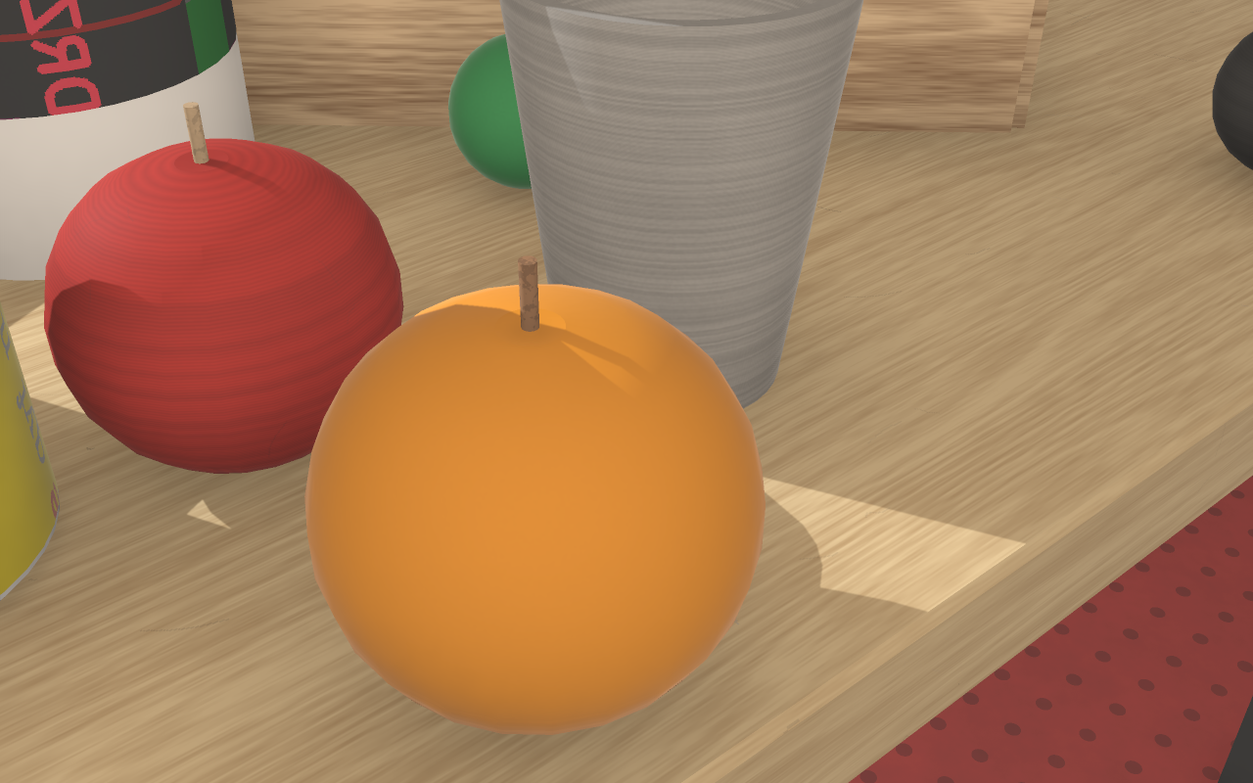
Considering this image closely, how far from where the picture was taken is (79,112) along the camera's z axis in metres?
0.290

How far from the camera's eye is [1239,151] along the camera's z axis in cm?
34.8

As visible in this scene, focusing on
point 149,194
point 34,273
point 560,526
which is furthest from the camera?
point 34,273

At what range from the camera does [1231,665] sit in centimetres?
144.5

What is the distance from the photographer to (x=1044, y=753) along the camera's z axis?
1344 millimetres

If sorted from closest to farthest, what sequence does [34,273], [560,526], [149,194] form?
[560,526]
[149,194]
[34,273]

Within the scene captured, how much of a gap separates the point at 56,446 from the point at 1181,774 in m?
1.312

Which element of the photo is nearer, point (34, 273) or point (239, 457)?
point (239, 457)

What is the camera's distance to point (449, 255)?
31.9 cm

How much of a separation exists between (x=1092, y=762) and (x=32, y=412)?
1.302 meters

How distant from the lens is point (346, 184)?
241 millimetres

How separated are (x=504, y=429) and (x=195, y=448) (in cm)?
8.4

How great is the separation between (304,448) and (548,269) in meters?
0.059

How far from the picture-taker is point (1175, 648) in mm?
1465

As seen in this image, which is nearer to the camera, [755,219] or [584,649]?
[584,649]

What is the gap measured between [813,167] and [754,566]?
3.35 inches

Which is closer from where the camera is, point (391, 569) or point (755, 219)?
point (391, 569)

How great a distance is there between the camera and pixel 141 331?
21.3 centimetres

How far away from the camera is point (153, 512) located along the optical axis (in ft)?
0.788

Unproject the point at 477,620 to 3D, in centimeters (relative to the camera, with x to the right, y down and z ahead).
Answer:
(-1.9, 2.8, 16.4)

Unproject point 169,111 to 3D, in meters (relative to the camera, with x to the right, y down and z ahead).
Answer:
(-0.105, -0.065, 0.303)

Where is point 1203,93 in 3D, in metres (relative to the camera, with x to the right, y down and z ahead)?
(0.178, -0.092, 0.406)

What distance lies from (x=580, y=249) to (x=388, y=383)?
7.7 centimetres
